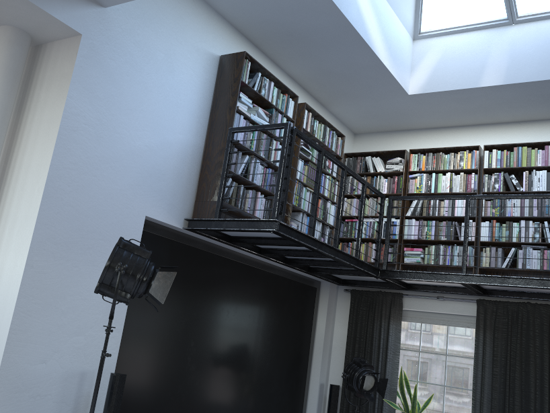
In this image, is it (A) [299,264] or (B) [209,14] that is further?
(A) [299,264]

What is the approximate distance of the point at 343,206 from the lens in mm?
7738

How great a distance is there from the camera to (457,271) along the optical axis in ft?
23.1

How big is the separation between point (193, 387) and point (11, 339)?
2092mm

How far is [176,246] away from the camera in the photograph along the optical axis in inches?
208

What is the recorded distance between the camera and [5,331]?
3.80 meters

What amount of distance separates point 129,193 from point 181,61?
4.31 ft

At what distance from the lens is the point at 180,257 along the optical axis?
5341mm

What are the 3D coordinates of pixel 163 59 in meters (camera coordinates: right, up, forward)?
(-0.94, 1.24, 4.98)

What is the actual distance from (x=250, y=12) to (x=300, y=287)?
129 inches

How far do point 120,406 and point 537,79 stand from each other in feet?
16.4

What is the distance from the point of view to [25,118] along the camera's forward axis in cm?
434

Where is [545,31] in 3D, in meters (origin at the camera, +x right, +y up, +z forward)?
(2.82, 1.82, 6.16)

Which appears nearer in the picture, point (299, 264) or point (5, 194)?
point (5, 194)

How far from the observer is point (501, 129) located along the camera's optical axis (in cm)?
720

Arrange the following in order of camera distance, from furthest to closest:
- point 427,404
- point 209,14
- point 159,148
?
point 427,404 → point 209,14 → point 159,148

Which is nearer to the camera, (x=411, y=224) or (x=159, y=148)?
(x=159, y=148)

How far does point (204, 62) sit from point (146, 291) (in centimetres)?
253

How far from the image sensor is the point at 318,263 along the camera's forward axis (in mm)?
6357

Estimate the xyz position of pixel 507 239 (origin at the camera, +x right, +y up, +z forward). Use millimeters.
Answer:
(2556, -357, 6591)

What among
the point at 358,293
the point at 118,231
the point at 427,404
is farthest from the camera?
the point at 358,293

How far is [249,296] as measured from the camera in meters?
6.26

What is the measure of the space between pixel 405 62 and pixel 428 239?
206 centimetres
